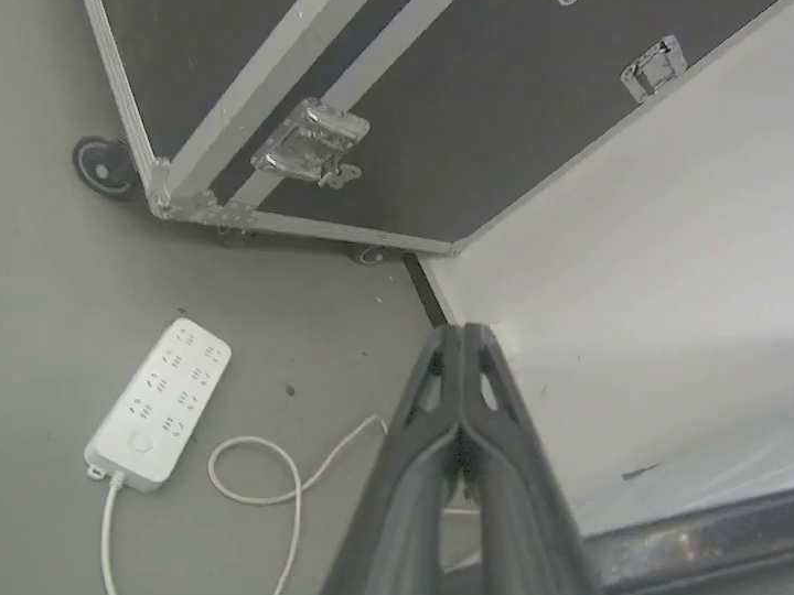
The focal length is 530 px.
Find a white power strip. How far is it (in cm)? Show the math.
Position in the image: (140, 440)
Opposite edges: (126, 388), (192, 432)
Apparent size = √((192 - 126)² + (432 - 388)²) = 79 px
True size ≈ 9.8 cm
Depth = focal length × true size / apparent size = 530 × 9.8 / 79 = 65.7 cm
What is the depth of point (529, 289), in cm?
126.8
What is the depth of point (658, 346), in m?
1.111
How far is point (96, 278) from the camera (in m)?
0.726
